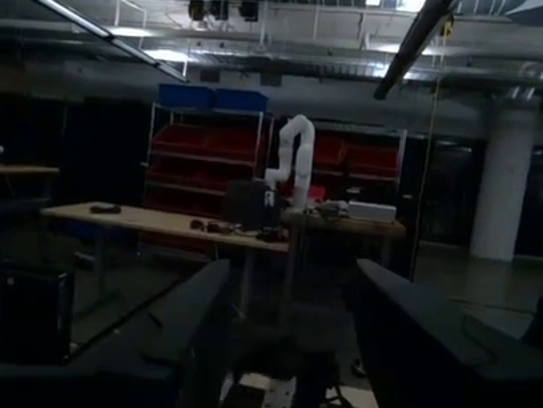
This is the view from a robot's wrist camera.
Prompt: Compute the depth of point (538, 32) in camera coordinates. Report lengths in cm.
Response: 396.2 cm

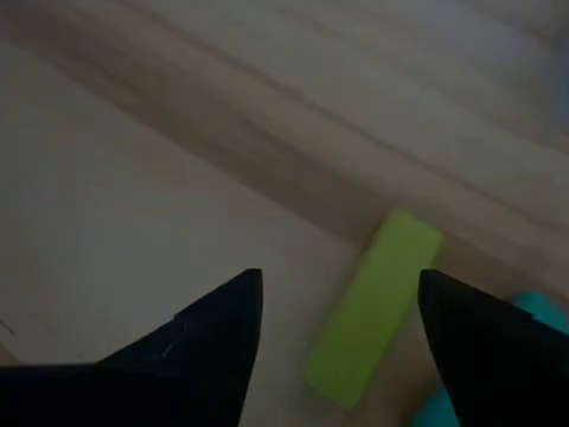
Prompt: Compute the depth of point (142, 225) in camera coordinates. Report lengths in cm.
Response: 17.1 cm

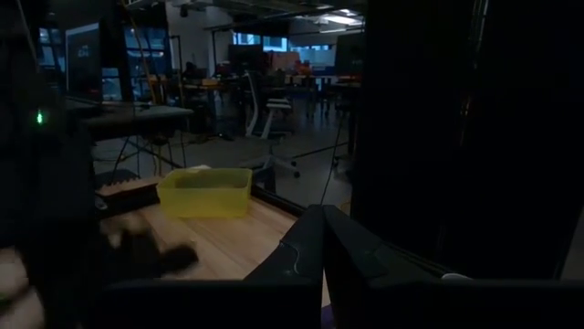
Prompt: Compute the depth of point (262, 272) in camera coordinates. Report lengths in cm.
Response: 6.0 cm

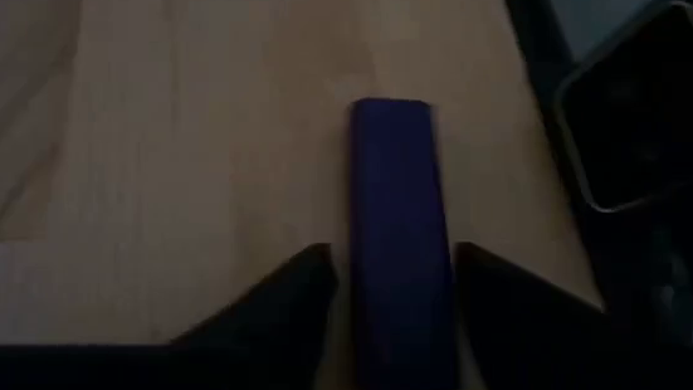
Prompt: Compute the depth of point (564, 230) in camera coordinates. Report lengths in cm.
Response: 9.9 cm

